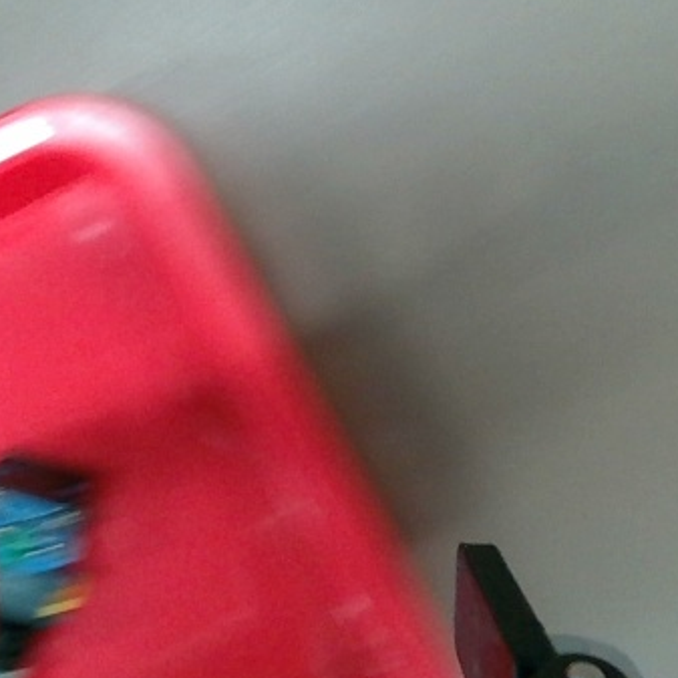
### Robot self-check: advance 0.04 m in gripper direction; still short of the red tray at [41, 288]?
yes

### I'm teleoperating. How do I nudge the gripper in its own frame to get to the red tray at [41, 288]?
left: 68 mm, up: 47 mm and forward: 97 mm

